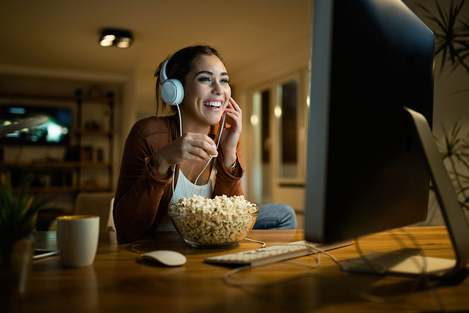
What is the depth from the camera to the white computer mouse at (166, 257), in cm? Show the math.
Edge pixels: (142, 254), (186, 261)
Actual size across the line of sight ~ 8.3 cm
Apparent size = sqrt((186 - 142)**2 + (261 - 254)**2) = 45 px
Focal length ~ 370 px
Distance from the camera = focal length * actual size / apparent size = 370 * 8.3 / 45 = 68.2 cm
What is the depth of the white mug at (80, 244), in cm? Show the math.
Edge pixels: (77, 215), (77, 267)
Actual size across the line of sight ~ 9.4 cm
Apparent size = 267 - 215 = 52 px
Distance from the camera = focal length * actual size / apparent size = 370 * 9.4 / 52 = 66.9 cm
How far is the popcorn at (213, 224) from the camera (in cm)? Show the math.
Edge pixels: (168, 215), (258, 213)
Actual size across the line of sight ~ 19.9 cm
Apparent size = sqrt((258 - 168)**2 + (215 - 213)**2) = 90 px
Distance from the camera = focal length * actual size / apparent size = 370 * 19.9 / 90 = 81.8 cm
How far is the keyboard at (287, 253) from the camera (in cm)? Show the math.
Edge pixels: (205, 261), (352, 243)
Actual size across the line of sight ~ 28.5 cm
Apparent size = sqrt((352 - 205)**2 + (261 - 243)**2) = 148 px
Distance from the camera = focal length * actual size / apparent size = 370 * 28.5 / 148 = 71.2 cm
